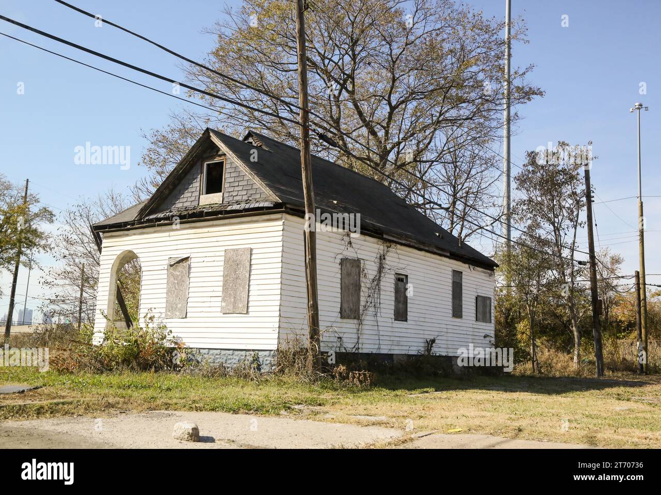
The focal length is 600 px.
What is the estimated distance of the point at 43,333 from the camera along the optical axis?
27618 mm

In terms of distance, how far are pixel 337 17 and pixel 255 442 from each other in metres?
25.4

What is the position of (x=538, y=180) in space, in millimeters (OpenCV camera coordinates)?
(10607, -3399, 30499)

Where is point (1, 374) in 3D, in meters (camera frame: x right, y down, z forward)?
(-7.94, 3.07, 14.48)

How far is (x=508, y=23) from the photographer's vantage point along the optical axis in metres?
30.1

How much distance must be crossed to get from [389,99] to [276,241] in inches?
699

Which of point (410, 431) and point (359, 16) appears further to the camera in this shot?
point (359, 16)

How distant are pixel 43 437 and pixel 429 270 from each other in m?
15.4

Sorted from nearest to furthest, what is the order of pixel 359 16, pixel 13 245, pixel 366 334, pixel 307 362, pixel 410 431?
pixel 410 431 < pixel 307 362 < pixel 366 334 < pixel 359 16 < pixel 13 245

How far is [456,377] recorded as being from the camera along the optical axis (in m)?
20.4

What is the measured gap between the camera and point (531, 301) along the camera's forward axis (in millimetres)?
28908

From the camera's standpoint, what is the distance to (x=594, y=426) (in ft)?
29.4

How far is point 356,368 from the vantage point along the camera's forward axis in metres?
16.0

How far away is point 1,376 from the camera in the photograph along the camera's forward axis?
14148 millimetres

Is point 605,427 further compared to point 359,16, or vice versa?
point 359,16

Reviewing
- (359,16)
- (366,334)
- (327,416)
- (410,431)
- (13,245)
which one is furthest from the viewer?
(13,245)

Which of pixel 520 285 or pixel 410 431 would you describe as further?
pixel 520 285

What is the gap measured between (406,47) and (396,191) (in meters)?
7.44

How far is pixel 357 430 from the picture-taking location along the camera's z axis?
27.6 feet

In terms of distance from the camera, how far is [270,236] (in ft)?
50.7

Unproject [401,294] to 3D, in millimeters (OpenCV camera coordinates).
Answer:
(2264, 1507, 19212)

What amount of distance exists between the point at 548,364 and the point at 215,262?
18.9m

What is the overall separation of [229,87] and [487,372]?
17.5 meters
